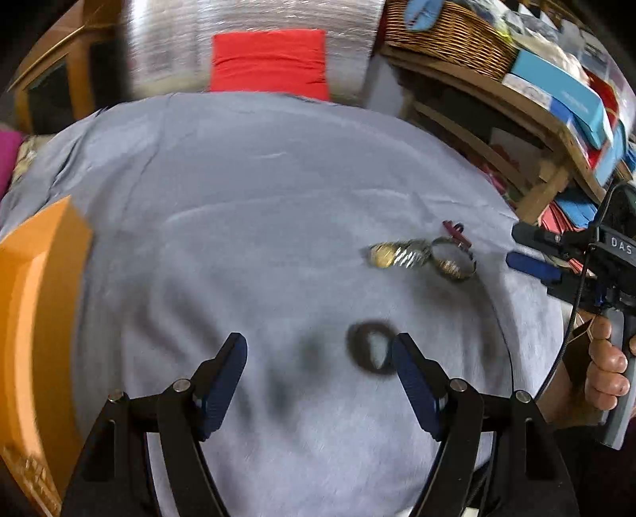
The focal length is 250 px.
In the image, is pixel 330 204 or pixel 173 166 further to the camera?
pixel 173 166

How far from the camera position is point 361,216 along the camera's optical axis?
279 mm

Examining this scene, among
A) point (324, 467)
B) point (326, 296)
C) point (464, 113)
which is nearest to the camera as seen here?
point (324, 467)

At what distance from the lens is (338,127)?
46.3cm

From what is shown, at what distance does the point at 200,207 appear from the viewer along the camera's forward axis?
0.864 ft

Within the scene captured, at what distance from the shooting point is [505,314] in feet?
0.726

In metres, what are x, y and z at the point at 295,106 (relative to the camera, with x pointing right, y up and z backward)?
(-0.057, 0.435, -0.528)

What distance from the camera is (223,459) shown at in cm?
12.8

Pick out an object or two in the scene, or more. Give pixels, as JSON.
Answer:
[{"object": "orange box", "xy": [36, 318]}, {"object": "black ring", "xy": [372, 352]}]

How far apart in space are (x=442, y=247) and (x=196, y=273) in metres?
0.276

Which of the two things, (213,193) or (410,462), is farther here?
(213,193)

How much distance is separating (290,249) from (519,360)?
0.928ft

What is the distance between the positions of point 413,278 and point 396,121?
599mm

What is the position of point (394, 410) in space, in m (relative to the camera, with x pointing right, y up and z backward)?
(0.060, -0.106, -0.162)

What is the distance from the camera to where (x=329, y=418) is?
155 millimetres

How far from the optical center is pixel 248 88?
56.7cm

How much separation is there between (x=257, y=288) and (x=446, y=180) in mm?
398

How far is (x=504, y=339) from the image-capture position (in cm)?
20.2
